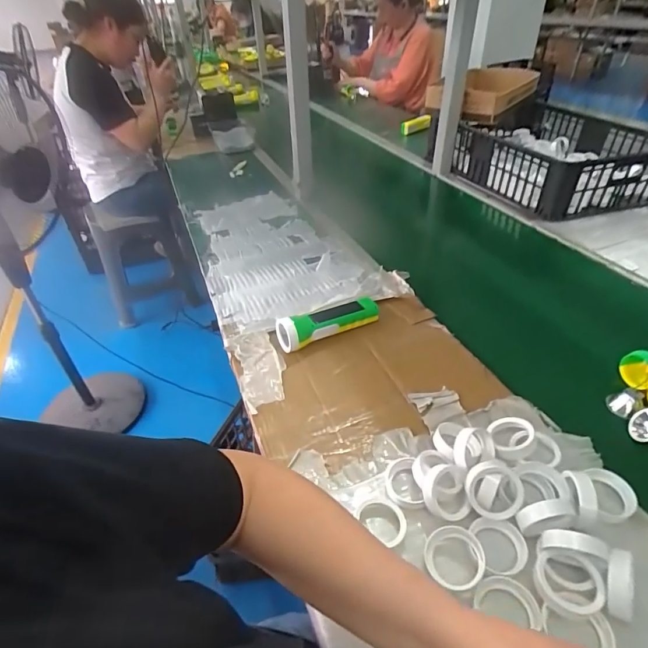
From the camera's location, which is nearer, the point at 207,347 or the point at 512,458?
the point at 512,458

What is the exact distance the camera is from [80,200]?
2.216m

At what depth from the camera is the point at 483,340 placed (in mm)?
906

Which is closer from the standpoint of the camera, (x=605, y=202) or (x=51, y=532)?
(x=51, y=532)

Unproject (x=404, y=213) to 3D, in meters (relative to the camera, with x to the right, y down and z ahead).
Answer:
(0.357, -0.492, 1.846)

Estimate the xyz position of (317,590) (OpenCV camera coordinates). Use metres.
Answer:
(-0.005, 0.196, 0.305)

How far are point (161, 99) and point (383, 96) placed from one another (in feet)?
3.807

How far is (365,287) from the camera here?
2.525 ft

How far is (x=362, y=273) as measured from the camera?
2.639 ft

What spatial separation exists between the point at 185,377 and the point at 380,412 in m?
1.656

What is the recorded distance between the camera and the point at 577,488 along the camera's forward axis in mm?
408

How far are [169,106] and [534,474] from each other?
1827 millimetres

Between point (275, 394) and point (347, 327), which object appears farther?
point (347, 327)

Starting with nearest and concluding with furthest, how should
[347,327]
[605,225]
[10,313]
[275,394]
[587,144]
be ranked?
1. [275,394]
2. [347,327]
3. [605,225]
4. [587,144]
5. [10,313]

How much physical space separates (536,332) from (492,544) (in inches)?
20.86

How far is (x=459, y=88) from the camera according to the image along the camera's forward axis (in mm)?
1115

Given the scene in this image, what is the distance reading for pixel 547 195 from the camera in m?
0.955

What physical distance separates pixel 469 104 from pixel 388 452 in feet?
3.402

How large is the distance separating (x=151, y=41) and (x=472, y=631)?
1.780 meters

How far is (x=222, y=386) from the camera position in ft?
6.426

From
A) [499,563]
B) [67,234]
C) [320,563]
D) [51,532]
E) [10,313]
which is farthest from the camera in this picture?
[67,234]

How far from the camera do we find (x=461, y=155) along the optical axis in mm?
1210

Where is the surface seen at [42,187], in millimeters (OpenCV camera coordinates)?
(-643, -311, 947)
